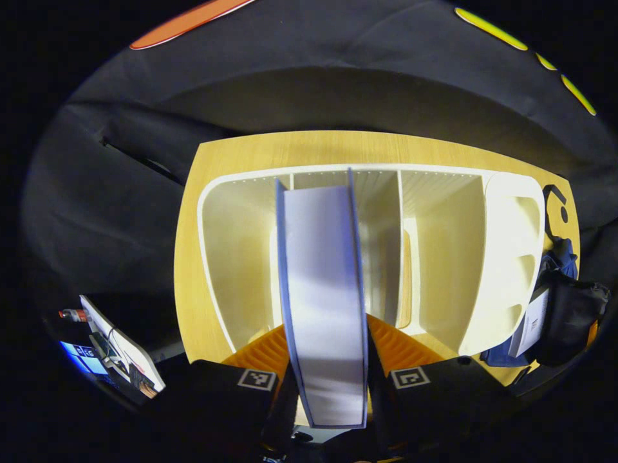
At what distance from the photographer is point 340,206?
0.337 feet

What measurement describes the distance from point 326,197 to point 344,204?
1.0 centimetres

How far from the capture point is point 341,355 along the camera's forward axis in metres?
0.08

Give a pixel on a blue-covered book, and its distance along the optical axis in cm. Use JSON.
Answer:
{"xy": [323, 289], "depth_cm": 9.4}

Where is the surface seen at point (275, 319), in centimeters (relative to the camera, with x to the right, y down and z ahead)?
(-6.4, 17.7, 32.8)

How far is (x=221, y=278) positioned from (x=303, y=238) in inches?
5.83

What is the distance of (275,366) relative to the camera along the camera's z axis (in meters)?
0.07

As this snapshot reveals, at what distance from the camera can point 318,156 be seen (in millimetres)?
366

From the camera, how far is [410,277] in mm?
308

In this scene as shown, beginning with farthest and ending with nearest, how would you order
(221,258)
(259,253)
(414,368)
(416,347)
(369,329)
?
(259,253), (221,258), (369,329), (416,347), (414,368)

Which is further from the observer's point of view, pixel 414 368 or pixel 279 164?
pixel 279 164

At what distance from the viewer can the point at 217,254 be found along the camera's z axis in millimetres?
202

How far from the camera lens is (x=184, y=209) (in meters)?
0.39

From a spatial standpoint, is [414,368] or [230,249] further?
[230,249]

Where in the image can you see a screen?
(93, 364)

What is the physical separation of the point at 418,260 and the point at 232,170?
40.7cm

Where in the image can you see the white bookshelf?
[439,257]

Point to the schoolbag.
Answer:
(568, 308)

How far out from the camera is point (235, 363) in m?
0.07

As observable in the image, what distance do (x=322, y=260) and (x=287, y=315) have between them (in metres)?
0.04

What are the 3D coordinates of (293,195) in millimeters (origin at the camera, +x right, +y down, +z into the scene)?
(-9, -22, 109)
